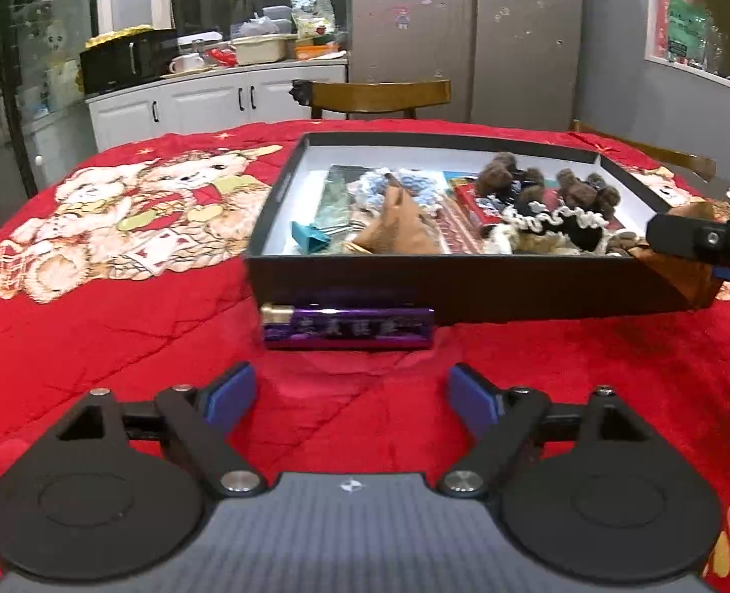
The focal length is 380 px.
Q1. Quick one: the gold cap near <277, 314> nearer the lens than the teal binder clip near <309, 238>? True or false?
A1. true

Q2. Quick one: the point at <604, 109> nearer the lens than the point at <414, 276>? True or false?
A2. false

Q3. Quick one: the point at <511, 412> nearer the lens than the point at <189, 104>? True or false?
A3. true

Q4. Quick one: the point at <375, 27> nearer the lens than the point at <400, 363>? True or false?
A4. false

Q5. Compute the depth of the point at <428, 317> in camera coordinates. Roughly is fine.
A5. ~172 mm

